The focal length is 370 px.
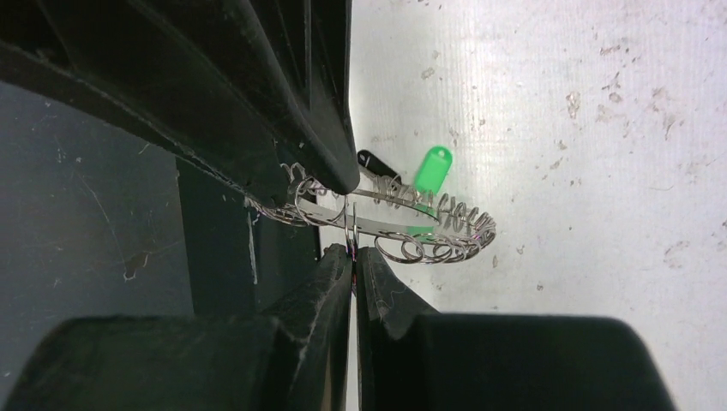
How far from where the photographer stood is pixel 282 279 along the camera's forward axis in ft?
1.175

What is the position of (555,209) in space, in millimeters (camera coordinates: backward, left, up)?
(-316, -167, -4)

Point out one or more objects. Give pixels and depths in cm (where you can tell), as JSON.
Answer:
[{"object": "large silver-grey metal keyring", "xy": [459, 233]}, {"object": "small black-headed key", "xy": [370, 160], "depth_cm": 33.2}]

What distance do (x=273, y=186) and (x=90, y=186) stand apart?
1.160 feet

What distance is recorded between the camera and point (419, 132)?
12.86 inches

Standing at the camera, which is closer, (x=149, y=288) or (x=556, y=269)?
(x=556, y=269)

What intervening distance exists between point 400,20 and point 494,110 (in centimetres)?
11.2

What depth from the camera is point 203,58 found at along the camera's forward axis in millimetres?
79

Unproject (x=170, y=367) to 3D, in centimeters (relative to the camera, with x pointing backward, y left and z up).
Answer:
(-3.1, 1.6, -1.4)

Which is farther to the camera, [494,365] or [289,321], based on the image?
[289,321]

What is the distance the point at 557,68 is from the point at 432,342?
0.336 metres

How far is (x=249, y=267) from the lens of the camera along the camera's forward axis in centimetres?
36.2

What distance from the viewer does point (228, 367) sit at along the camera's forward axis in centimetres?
3.1

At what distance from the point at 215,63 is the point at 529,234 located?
0.305 meters

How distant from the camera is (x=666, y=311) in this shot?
31.2 cm

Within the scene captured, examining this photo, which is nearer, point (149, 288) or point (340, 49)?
point (340, 49)

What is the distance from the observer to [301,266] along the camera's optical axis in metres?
0.354

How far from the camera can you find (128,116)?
94 mm
